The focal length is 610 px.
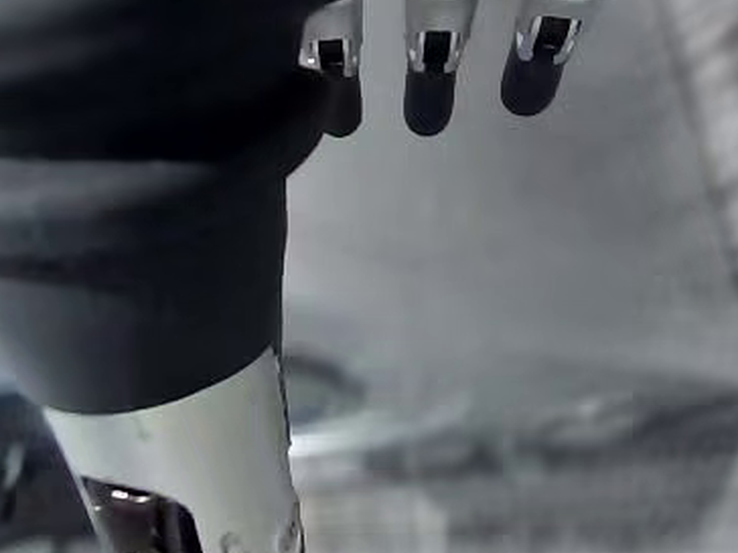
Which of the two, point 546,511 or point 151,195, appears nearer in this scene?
point 151,195

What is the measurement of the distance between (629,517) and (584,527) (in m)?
0.056

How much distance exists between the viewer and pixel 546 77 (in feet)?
0.554

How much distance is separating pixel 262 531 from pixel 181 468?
0.055 ft

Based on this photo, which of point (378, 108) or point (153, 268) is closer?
point (153, 268)

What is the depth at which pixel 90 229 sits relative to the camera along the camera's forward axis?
0.048 metres

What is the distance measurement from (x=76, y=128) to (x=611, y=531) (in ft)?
2.373

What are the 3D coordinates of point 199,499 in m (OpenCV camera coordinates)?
(-0.020, 0.026, 0.071)

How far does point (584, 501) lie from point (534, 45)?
2.101 feet

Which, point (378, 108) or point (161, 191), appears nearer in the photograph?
point (161, 191)

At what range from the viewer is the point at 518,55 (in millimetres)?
156

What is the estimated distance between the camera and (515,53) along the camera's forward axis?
15.7cm

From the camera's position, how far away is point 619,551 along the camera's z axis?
641mm

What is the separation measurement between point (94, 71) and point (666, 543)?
700 millimetres

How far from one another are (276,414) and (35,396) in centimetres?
2.7

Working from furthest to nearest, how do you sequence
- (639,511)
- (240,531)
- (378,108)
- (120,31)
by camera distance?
(639,511), (378,108), (240,531), (120,31)

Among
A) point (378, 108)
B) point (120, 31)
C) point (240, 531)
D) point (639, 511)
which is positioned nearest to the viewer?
point (120, 31)

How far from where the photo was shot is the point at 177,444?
66 mm

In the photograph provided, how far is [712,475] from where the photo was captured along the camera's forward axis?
583mm

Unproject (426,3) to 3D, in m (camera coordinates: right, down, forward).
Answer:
(0.013, -0.060, 0.134)

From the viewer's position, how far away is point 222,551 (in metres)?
0.076

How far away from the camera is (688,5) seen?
664 millimetres

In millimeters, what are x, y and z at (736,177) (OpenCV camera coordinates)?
(356, -97, 599)
